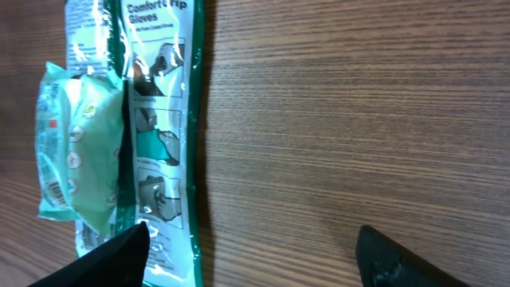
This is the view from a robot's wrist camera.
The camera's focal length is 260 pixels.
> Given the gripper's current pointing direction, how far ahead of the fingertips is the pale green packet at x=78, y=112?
3.9 inches.
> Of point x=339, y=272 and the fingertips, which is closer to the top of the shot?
The fingertips.
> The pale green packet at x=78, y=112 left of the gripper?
Yes
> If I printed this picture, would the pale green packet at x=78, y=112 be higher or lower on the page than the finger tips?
Higher.
